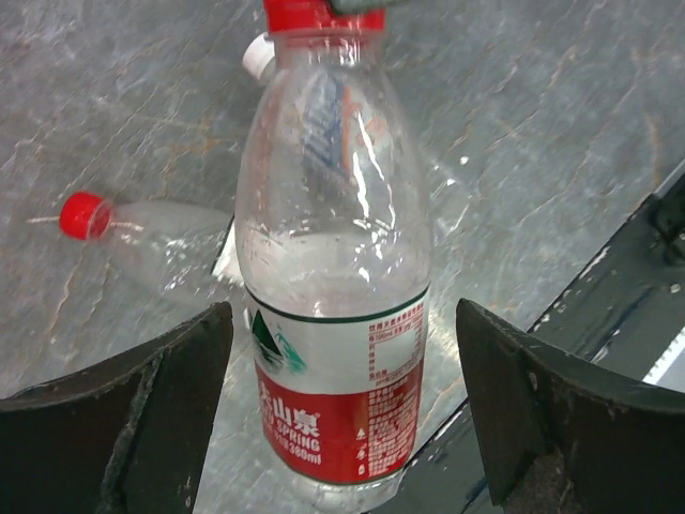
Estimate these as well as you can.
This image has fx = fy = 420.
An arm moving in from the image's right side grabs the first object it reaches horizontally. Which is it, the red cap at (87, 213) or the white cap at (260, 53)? The white cap
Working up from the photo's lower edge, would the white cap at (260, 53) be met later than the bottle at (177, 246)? Yes
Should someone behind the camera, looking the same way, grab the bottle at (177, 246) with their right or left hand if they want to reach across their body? Right
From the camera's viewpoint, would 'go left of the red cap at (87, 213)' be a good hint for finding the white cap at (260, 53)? No
